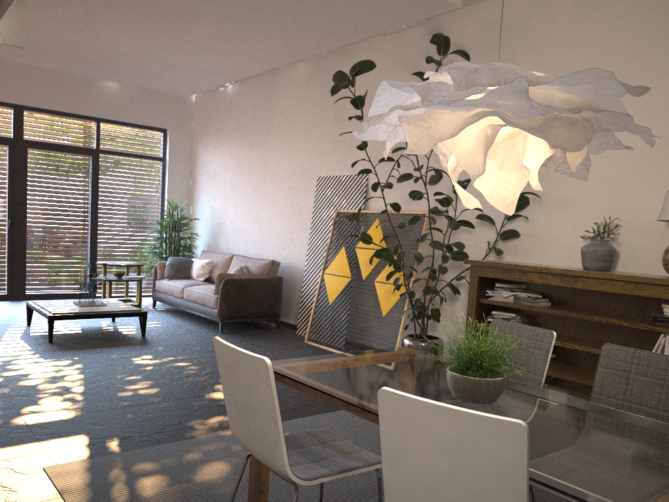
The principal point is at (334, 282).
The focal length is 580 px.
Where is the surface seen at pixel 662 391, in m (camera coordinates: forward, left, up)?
(2.40, -1.36, -0.45)

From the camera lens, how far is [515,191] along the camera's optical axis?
2073 millimetres

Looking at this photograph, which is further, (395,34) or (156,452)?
(395,34)

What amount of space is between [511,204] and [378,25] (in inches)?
172

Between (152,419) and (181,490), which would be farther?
(152,419)

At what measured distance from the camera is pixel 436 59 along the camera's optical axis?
5.82 meters

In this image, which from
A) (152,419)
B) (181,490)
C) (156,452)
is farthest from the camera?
(152,419)

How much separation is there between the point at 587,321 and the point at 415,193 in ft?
5.91

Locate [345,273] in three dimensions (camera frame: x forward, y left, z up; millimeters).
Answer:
(6607, -123, 106)

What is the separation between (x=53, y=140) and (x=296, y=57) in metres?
4.34

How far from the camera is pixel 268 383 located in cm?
192

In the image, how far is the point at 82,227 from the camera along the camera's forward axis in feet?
30.7

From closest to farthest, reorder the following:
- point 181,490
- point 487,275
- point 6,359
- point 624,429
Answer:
point 624,429 → point 181,490 → point 487,275 → point 6,359

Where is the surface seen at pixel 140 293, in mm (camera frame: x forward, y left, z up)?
(8873, 2971, -158)

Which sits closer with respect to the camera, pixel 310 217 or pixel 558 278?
pixel 558 278

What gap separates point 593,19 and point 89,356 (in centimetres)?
530

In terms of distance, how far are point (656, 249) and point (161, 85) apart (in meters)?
7.50

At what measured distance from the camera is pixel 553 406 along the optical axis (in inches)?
89.5

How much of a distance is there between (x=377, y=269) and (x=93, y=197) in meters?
5.47

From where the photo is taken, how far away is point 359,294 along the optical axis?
20.9ft

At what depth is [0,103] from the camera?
8.39 meters

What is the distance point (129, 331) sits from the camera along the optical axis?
272 inches

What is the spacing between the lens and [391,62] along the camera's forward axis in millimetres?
6318
